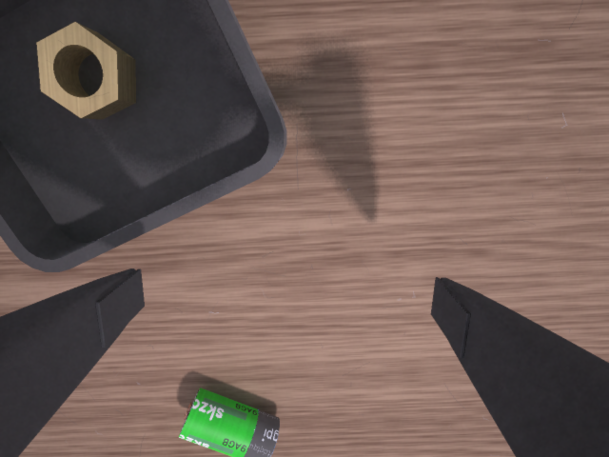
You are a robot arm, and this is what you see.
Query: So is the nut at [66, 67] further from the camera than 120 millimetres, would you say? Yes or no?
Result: yes
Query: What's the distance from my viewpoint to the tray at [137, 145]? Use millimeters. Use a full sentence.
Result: The camera depth at the tray at [137, 145] is 171 millimetres.
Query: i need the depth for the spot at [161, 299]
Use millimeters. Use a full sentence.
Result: From the lens, the spot at [161, 299] is about 195 millimetres away.
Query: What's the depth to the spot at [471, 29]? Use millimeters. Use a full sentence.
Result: From the lens, the spot at [471, 29] is about 161 millimetres away.
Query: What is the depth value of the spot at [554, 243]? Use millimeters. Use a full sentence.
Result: The spot at [554, 243] appears at a camera distance of 187 millimetres.
